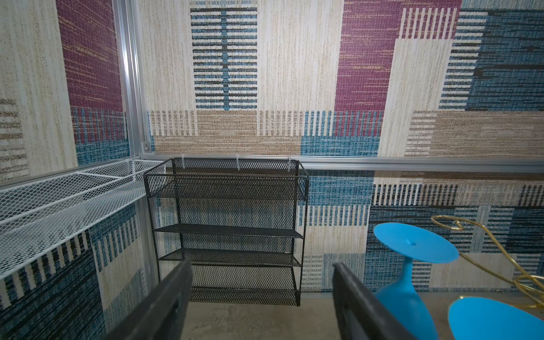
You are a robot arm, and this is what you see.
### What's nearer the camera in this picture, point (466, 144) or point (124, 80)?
point (124, 80)

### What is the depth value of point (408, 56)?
471 mm

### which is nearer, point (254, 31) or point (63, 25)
point (63, 25)

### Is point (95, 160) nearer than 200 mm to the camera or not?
nope

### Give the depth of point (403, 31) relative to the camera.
458 mm

